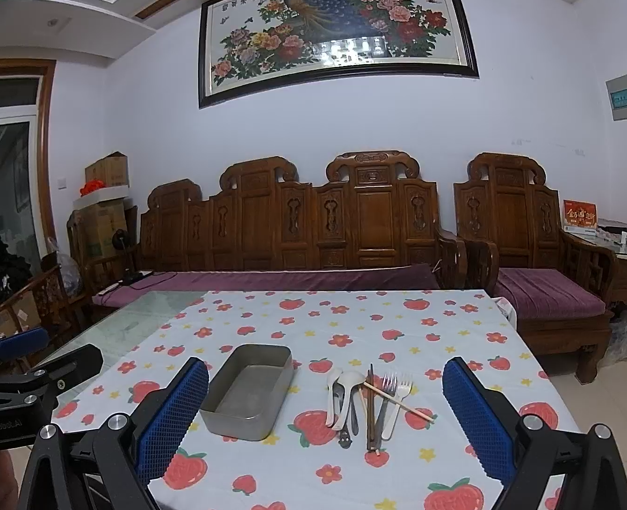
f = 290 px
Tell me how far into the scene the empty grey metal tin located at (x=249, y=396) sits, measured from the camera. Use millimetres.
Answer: Estimated at 482 millimetres.
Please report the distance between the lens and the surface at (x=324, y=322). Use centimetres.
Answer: It's roughly 76.1 centimetres from the lens.
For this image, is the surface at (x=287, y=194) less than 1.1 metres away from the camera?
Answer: no
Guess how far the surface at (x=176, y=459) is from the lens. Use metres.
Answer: Close to 0.329 metres.
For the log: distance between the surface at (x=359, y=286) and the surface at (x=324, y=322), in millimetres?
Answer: It's about 563 millimetres.
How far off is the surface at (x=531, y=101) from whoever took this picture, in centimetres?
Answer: I'd estimate 120.0 centimetres.
